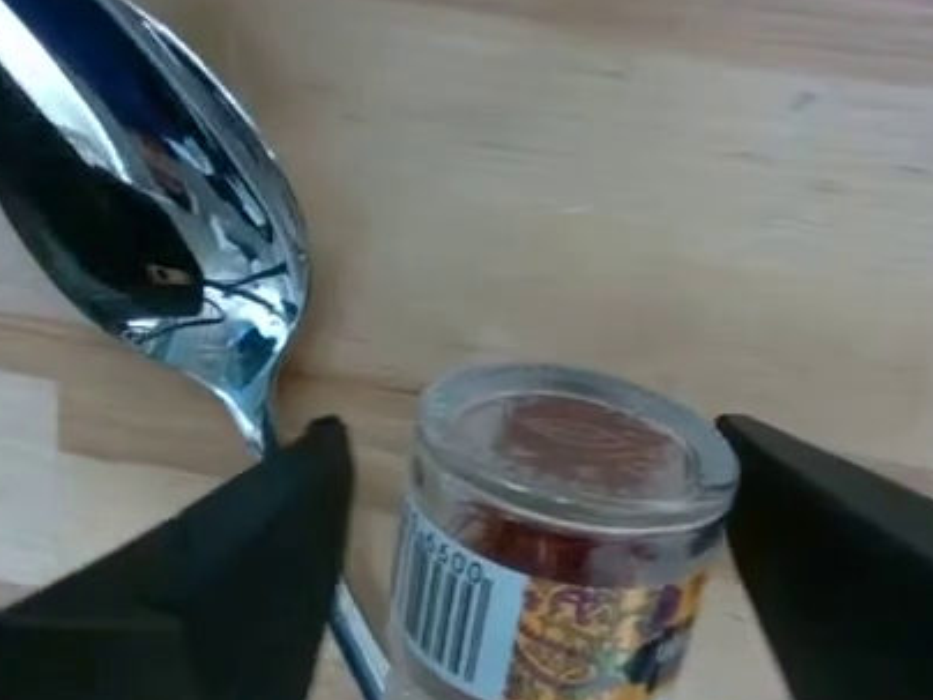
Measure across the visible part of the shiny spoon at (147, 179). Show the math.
Actual span ~ 3.6 cm
Edge pixels: (47, 274), (234, 99)
Span in pixels = sqrt((234 - 47)**2 + (274 - 99)**2) = 256 px
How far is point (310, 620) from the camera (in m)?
0.087
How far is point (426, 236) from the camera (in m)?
0.113
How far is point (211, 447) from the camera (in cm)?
12.8
